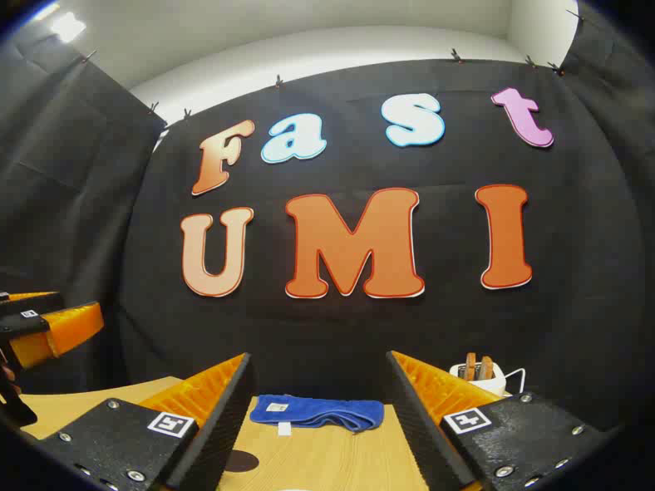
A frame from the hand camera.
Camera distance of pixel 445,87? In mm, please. 728
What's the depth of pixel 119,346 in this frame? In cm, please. 72.1
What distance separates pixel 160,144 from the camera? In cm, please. 105.7
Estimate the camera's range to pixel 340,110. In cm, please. 81.9
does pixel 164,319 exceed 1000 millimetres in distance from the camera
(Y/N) N
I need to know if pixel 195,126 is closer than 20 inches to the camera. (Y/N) N
